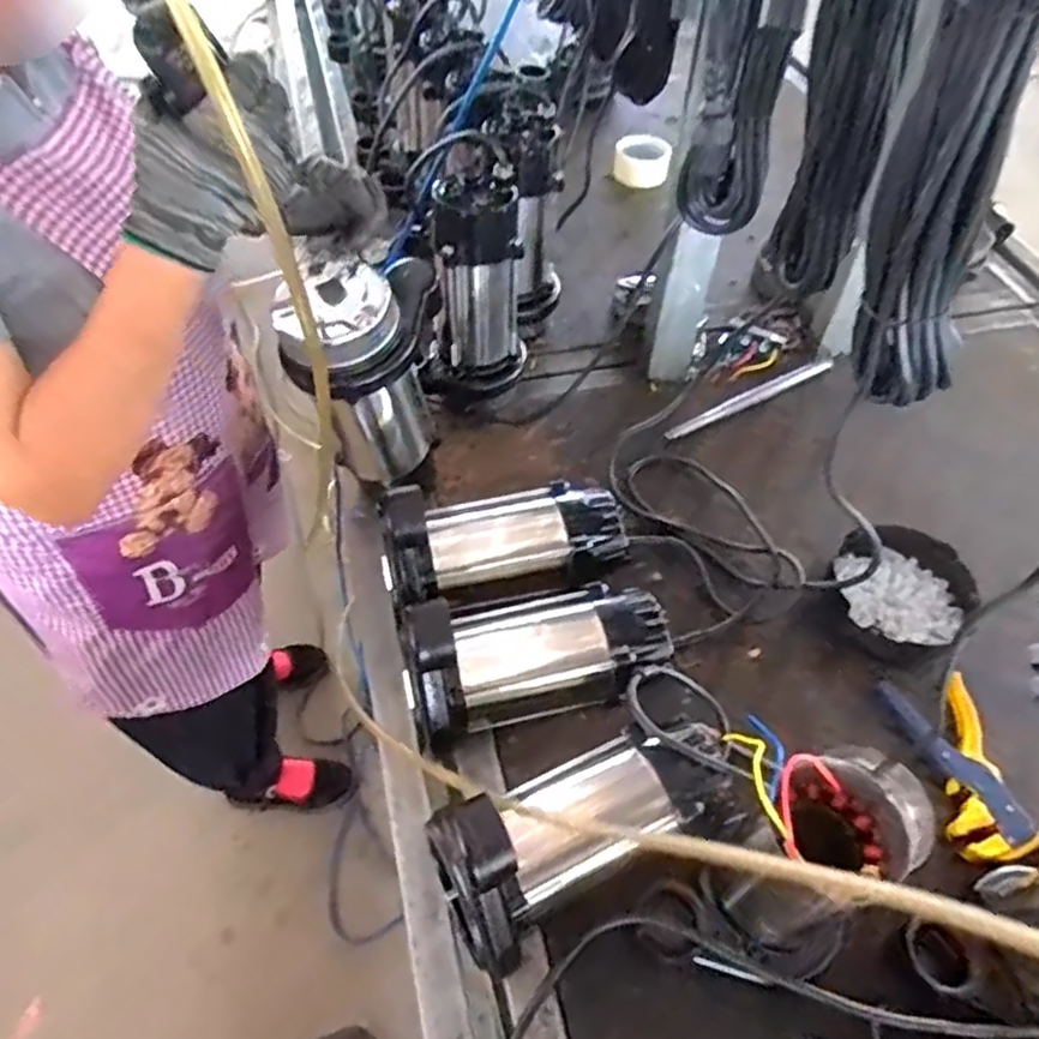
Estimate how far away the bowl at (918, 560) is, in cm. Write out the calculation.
Edge pixels: (833, 602), (979, 601)
True size ≈ 15.2 cm
Apparent size = √((979 − 833)² + (602 − 601)²) = 146 px
Focal length ≈ 760 px
Depth = focal length × true size ÷ apparent size = 760 × 15.2 ÷ 146 = 79.1 cm
